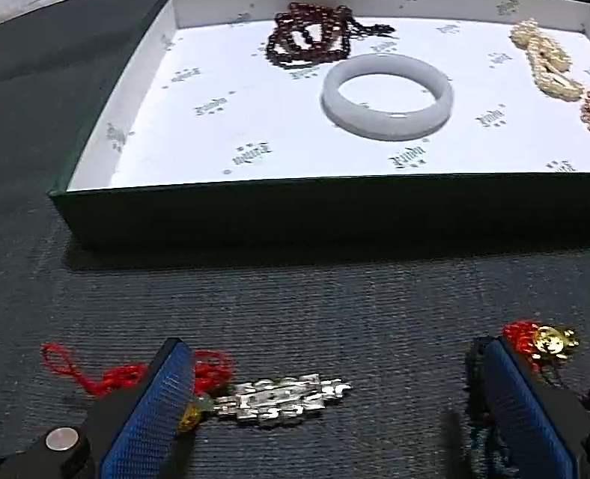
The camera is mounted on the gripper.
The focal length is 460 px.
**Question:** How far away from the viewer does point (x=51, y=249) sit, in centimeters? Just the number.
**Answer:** 18.5

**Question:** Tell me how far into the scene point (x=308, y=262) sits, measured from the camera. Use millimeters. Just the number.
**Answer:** 173

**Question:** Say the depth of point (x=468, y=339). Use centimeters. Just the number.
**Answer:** 14.8

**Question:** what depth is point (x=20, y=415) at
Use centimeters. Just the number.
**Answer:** 13.8

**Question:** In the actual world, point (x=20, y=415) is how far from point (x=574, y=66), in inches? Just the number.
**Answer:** 14.3

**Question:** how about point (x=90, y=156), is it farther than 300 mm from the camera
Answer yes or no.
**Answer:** no

